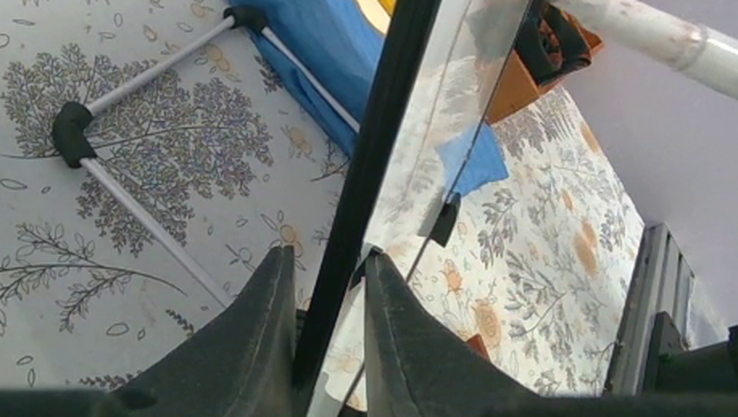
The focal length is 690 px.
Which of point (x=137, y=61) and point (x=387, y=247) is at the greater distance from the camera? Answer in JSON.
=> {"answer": "point (x=137, y=61)"}
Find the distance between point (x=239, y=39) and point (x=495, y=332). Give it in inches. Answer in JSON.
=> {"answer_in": 9.2}
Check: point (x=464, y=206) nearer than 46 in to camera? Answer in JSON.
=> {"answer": true}
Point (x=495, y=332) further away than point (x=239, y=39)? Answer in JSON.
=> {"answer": true}
